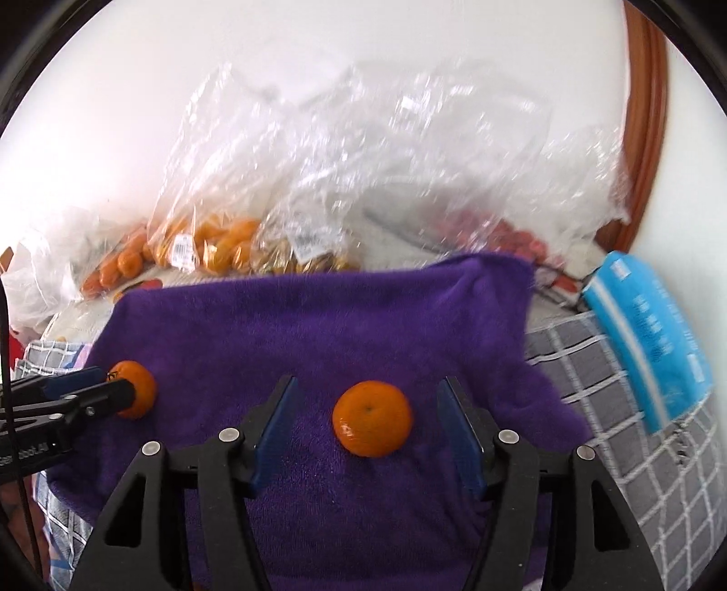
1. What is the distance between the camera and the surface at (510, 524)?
4.1cm
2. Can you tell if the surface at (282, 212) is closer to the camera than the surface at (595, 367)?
nope
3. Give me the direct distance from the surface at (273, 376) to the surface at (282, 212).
14.6cm
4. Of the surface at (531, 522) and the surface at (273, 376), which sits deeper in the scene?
the surface at (273, 376)
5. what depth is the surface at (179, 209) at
25.5cm
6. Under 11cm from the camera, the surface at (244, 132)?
nope
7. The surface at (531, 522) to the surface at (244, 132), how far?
33.9cm
